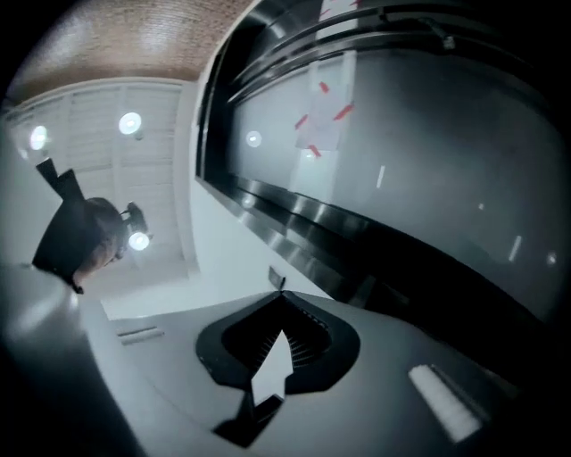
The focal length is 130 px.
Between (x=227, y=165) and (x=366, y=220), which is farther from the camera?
(x=227, y=165)

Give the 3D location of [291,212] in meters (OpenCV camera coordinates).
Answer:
(0.030, -0.073, 0.680)

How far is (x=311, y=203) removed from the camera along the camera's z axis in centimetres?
58.3

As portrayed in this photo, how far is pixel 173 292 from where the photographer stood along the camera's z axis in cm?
304.0

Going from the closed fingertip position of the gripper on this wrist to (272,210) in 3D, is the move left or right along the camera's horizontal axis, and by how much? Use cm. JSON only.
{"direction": "left", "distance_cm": 5.7}

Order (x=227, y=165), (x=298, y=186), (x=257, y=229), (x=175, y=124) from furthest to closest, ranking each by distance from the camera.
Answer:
(x=175, y=124)
(x=227, y=165)
(x=298, y=186)
(x=257, y=229)

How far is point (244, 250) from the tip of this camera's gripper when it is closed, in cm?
70.6

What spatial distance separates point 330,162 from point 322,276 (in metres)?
0.435

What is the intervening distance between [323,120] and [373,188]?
1.199ft

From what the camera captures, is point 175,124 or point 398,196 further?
point 175,124

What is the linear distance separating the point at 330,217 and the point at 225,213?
0.764 m

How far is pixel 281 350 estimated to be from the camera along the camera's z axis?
0.615 meters

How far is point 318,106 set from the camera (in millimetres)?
481

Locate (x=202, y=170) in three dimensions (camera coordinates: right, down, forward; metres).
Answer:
(-0.899, -0.615, 1.281)

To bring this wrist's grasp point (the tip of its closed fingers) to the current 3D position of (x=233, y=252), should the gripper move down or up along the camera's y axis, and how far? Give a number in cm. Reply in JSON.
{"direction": "down", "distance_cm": 12.6}

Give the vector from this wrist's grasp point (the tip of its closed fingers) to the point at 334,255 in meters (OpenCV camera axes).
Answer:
(0.145, 0.028, 0.260)

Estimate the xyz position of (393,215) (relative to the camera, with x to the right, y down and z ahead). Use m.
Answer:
(0.347, -0.037, 0.364)

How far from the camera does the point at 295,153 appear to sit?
2.049 feet

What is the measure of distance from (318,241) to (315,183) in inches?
10.87

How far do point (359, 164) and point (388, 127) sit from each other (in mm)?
166

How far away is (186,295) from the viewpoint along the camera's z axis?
311.7cm

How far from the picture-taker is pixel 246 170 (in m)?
1.006

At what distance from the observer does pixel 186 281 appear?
3.473 metres

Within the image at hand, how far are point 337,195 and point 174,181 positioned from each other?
4486mm

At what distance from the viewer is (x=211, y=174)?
1320mm

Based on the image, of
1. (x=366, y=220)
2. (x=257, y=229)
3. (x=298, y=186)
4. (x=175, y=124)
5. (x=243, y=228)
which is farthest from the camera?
(x=175, y=124)

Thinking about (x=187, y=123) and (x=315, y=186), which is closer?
(x=315, y=186)
